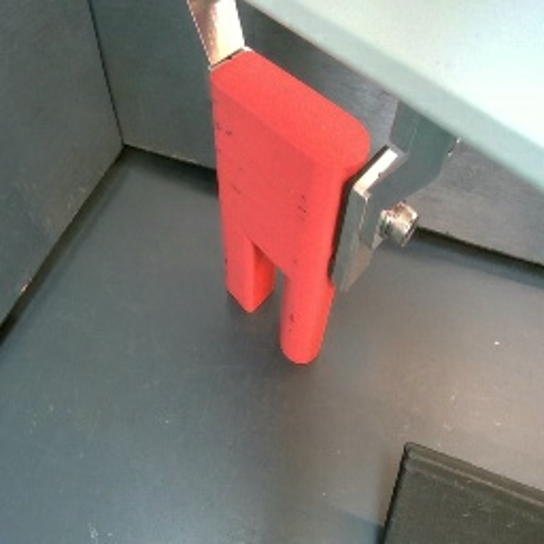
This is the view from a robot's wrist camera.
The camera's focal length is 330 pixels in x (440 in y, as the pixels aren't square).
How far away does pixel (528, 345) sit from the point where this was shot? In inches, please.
I'd say 7.5 in.
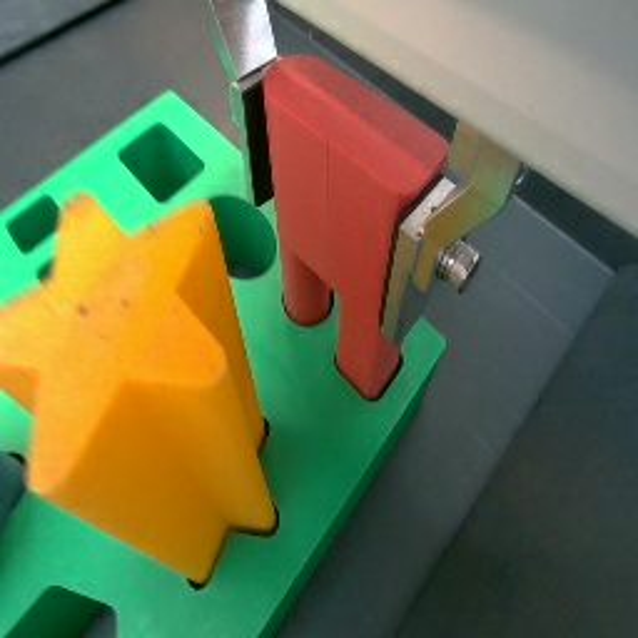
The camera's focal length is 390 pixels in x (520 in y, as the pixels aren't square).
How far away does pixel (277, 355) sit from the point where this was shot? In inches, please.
I'd say 7.4 in.
